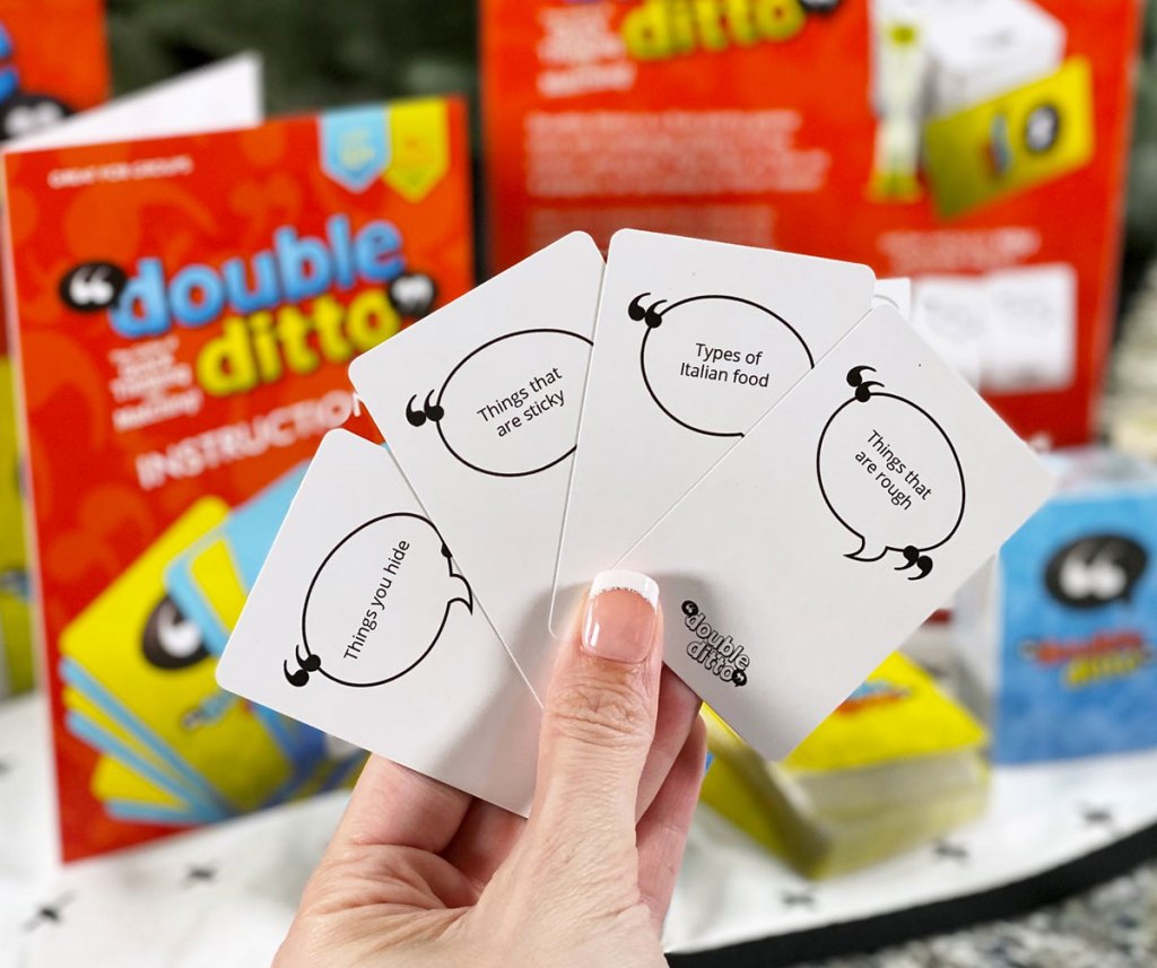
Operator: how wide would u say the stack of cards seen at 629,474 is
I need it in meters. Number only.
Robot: 0.167
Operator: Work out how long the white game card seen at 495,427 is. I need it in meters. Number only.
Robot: 0.090
